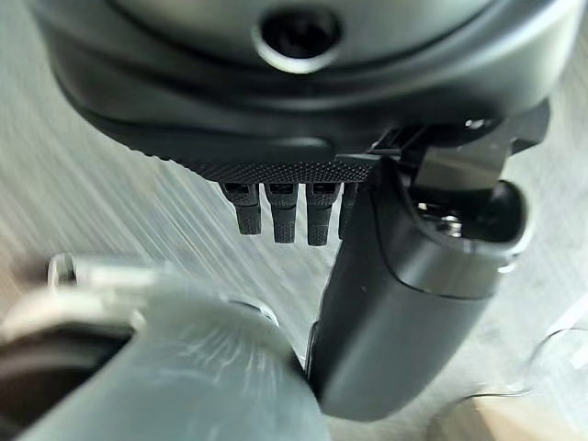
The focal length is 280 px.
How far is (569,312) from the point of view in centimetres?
71.9

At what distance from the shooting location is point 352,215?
6.9 centimetres

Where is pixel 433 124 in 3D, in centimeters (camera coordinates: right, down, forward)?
(2.4, -2.0, 5.3)

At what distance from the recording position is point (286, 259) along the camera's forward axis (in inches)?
24.82

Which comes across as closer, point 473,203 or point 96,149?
point 473,203

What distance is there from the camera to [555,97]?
68.4cm

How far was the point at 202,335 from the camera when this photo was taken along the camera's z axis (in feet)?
0.30

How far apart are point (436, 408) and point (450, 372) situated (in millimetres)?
94

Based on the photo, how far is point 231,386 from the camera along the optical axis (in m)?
0.07

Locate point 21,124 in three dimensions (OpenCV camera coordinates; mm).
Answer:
(-579, -215, 555)

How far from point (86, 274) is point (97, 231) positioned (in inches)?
3.60

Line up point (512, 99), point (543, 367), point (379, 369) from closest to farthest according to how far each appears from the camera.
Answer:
point (512, 99), point (379, 369), point (543, 367)

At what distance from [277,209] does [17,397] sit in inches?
5.08

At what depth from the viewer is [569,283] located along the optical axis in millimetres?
714

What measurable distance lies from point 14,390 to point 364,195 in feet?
0.45

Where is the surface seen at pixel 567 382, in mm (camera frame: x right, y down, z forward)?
(689, 403, 728)

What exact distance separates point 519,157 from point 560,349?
1.675ft

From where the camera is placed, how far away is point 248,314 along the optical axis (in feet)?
0.36

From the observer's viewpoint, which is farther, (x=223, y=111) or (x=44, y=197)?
(x=44, y=197)

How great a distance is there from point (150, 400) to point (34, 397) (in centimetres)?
5.3

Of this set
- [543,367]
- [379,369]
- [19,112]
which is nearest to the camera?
[379,369]

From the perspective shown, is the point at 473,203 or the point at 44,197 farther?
the point at 44,197

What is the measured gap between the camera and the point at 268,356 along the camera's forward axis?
89mm
